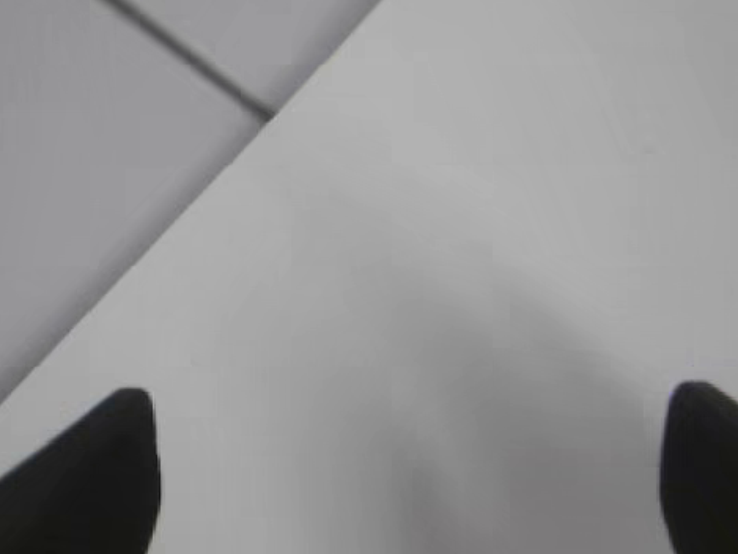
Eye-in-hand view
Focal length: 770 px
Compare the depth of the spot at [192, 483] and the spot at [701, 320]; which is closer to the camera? spot at [701, 320]
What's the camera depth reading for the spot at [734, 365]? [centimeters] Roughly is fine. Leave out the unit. 25
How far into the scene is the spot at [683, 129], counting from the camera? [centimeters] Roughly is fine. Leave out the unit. 29
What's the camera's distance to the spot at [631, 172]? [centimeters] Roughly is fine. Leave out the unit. 29
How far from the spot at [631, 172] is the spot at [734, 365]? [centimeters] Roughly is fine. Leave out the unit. 8
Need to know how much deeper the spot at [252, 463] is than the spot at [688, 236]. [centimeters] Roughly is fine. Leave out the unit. 7
